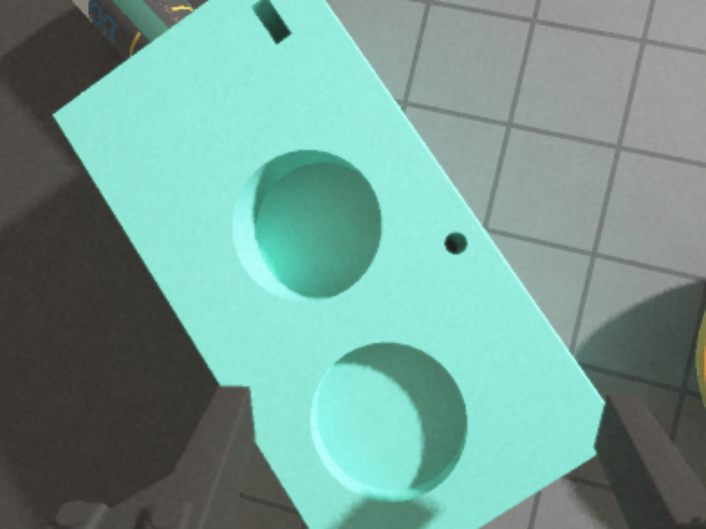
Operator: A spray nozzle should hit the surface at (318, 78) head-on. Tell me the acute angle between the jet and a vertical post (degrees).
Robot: 0
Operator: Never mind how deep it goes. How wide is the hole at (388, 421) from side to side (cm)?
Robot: 4.4
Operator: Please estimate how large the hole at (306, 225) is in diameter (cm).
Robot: 4.4
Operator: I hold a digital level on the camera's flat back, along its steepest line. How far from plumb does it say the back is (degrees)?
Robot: 82
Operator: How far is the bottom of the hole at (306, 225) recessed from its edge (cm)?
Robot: 2.2
